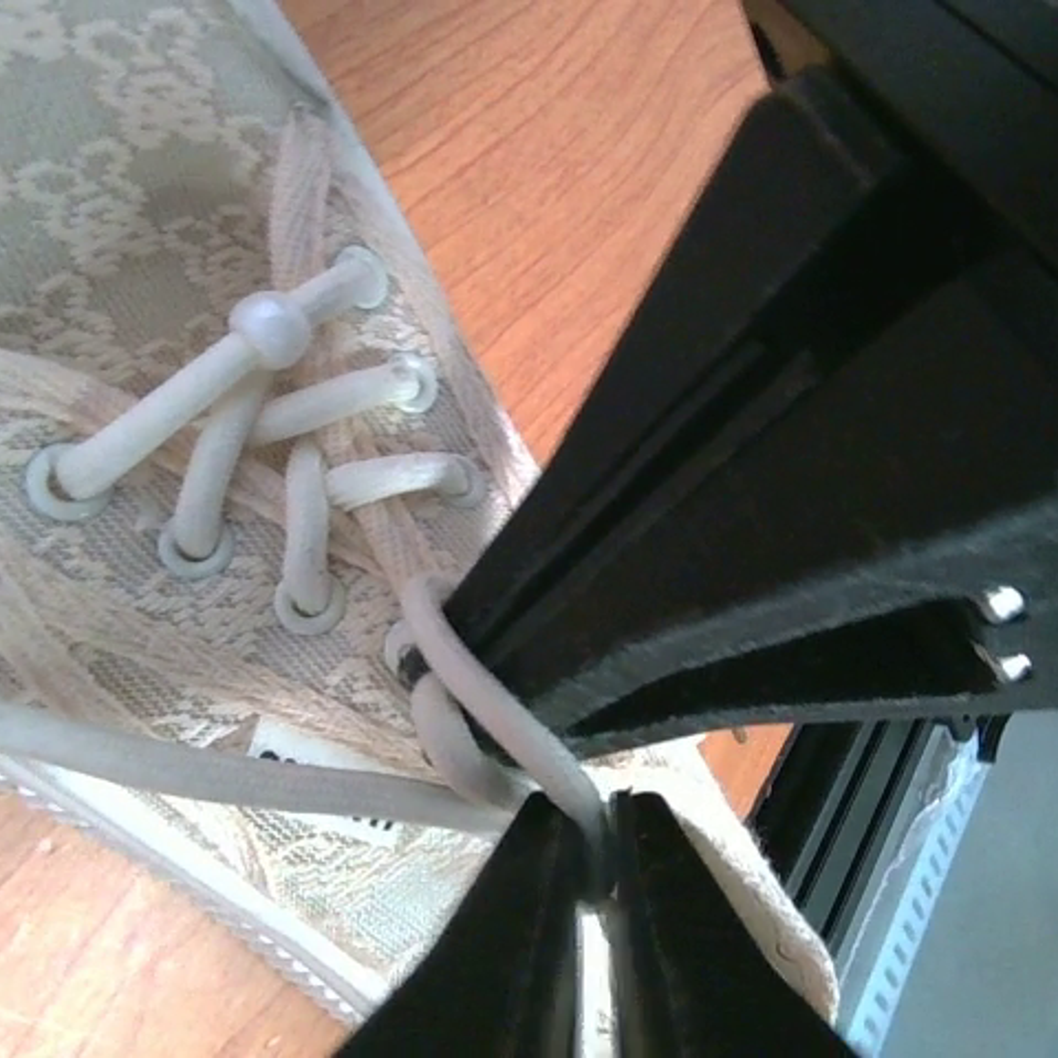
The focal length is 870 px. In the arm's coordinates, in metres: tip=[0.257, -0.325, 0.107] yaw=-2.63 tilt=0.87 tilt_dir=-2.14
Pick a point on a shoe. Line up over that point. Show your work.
Shoe: at (186, 483)
Going straight down, the gripper lands at: (230, 694)
Gap right in the image ≈ -0.027 m
Gap up in the image ≈ 0.040 m
Image right, in the arm's axes = (cos(yaw), sin(yaw)) = (cos(-2.63), sin(-2.63)) = (-0.872, -0.490)
Image up, in the arm's axes = (-sin(yaw), cos(yaw)) = (0.490, -0.872)
Move = gap right × image right + gap up × image up = -0.027 × (-0.872, -0.490) + 0.040 × (0.490, -0.872) = (0.043, -0.022) m
New position = tip + move = (0.257, -0.325) + (0.043, -0.022) = (0.300, -0.347) m
Length of the move = √(0.043² + (-0.022)²) = 0.048 m
Lined up to begin with (within 0.02 m)? 0.048 ≥ 0.02, so no
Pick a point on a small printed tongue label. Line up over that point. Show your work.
Small printed tongue label: at (283, 743)
Going straight down, the gripper lands at: (230, 694)
Gap right in the image ≈ -0.017 m, after correcting for the viewing angle (in raw pixels, the point is right of the landing spot)
Gap up in the image ≈ 0.006 m, after correcting for the viewing angle (in raw pixels, the point is below the landing spot)
Image right, in the arm's axes = (cos(yaw), sin(yaw)) = (cos(-2.63), sin(-2.63)) = (-0.872, -0.490)
Image up, in the arm's axes = (-sin(yaw), cos(yaw)) = (0.490, -0.872)
Move = gap right × image right + gap up × image up = -0.017 × (-0.872, -0.490) + 0.006 × (0.490, -0.872) = (0.018, 0.003) m
New position = tip + move = (0.257, -0.325) + (0.018, 0.003) = (0.275, -0.322) m
Length of the move = √(0.018² + 0.003²) = 0.018 m
Lined up to begin with (within 0.02 m)? 0.018 < 0.02, so yes
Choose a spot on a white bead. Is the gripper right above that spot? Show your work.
White bead: at (270, 320)
Going straight down, the gripper lands at: (230, 694)
Gap right in the image ≈ -0.018 m, after correcting for the viewing angle (in raw pixels, the point is right of the landing spot)
Gap up in the image ≈ 0.060 m
Image right, in the arm's axes = (cos(yaw), sin(yaw)) = (cos(-2.63), sin(-2.63)) = (-0.872, -0.490)
Image up, in the arm's axes = (-sin(yaw), cos(yaw)) = (0.490, -0.872)
Move = gap right × image right + gap up × image up = -0.018 × (-0.872, -0.490) + 0.060 × (0.490, -0.872) = (0.045, -0.043) m
New position = tip + move = (0.257, -0.325) + (0.045, -0.043) = (0.302, -0.368) m
Length of the move = √(0.045² + (-0.043)²) = 0.062 m
Lined up (within 0.02 m)? 0.062 ≥ 0.02, so no
